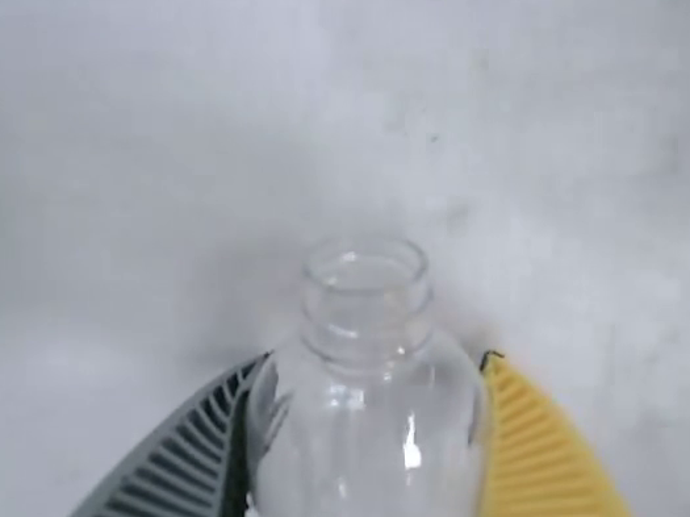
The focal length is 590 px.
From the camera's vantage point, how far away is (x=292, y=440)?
10.4 centimetres

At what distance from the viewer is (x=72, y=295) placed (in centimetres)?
13.1

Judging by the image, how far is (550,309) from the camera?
0.130 metres

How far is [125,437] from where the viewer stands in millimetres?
146

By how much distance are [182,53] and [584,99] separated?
2.96 inches

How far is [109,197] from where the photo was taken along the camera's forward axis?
0.122 metres

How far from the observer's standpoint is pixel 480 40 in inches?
4.29

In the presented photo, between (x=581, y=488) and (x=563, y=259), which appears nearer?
(x=581, y=488)

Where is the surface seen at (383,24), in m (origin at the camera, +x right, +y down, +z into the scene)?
(0.007, -0.042, 0.109)

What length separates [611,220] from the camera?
0.400 feet

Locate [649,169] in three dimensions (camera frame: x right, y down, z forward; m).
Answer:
(0.060, -0.017, 0.118)

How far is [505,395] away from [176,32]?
0.089 metres

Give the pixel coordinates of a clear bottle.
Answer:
[367, 400]

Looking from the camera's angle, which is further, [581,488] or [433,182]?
[433,182]

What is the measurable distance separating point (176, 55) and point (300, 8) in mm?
24

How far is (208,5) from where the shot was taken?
0.108 m
